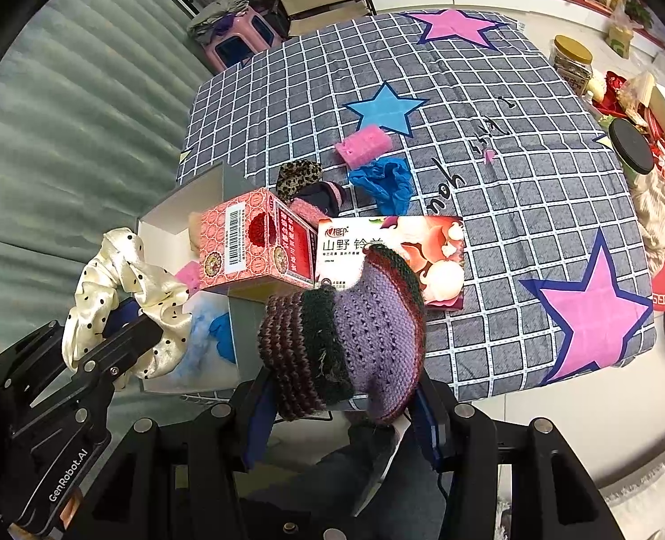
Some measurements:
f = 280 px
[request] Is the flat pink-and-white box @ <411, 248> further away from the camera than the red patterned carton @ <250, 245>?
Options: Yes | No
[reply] Yes
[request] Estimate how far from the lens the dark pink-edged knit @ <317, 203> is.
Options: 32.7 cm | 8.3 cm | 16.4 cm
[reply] 32.7 cm
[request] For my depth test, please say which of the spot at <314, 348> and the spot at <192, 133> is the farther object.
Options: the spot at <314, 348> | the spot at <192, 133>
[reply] the spot at <192, 133>
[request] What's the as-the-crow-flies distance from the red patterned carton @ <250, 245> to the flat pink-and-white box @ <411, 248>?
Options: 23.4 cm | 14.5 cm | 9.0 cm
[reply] 14.5 cm
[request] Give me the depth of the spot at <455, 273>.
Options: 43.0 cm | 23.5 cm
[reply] 23.5 cm
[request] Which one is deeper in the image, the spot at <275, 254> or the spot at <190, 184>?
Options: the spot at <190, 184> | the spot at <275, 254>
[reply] the spot at <190, 184>
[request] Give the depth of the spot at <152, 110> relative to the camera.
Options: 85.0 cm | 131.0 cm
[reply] 85.0 cm
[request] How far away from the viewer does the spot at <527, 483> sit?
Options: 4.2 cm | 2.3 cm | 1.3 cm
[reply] 4.2 cm
